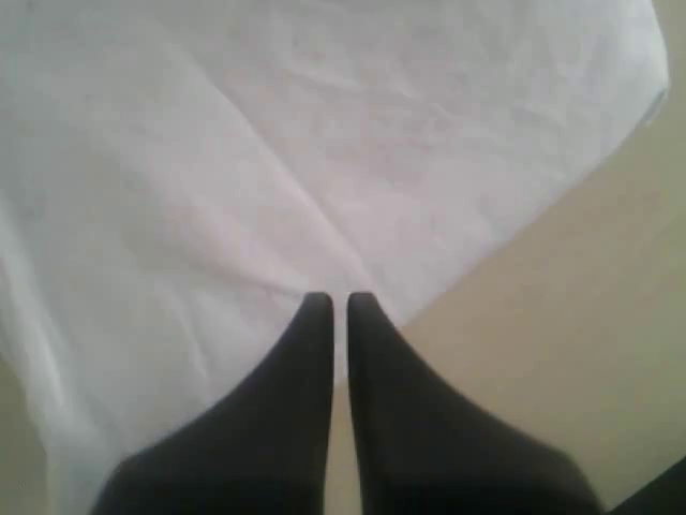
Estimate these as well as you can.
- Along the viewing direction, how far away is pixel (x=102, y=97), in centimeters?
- 17.5 cm from the camera.
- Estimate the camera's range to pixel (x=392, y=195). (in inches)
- Pixel (x=392, y=195) sits about 7.8 in away.
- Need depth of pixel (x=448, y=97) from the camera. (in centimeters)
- Looks like 19.6 cm.
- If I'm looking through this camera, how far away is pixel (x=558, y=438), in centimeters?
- Estimated at 23.6 cm.
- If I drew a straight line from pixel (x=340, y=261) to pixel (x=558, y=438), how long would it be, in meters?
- Just about 0.131 m.
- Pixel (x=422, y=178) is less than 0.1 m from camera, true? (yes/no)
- no
